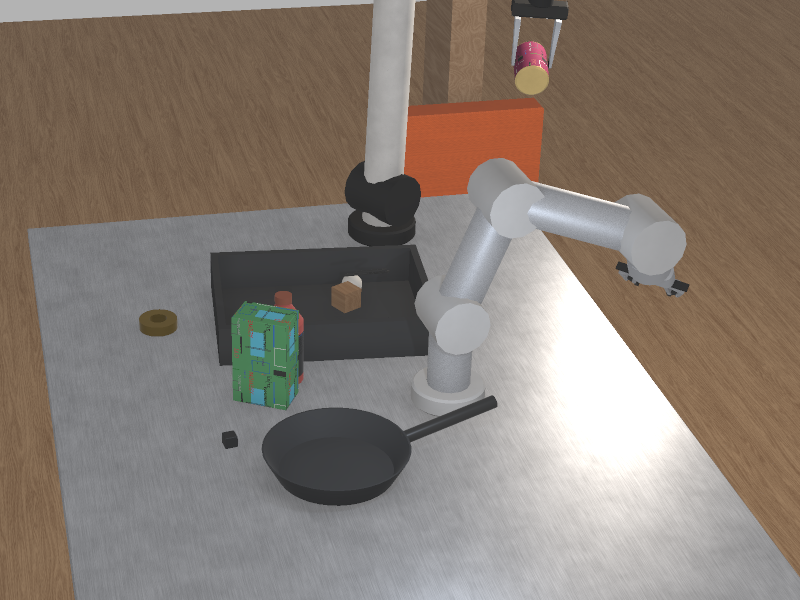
greater camera distance (the block at (229, 439), the cube at (346, 297))	The cube.
depth of the can at (531, 68)	3.52 m.
the pan at (348, 451) depth	2.68 m.
the can at (531, 68) width (real)	0.07 m.
the cube at (346, 297) to the can at (531, 68) dist	0.76 m.
true distance the pan at (348, 451) to the block at (229, 439)	0.20 m.
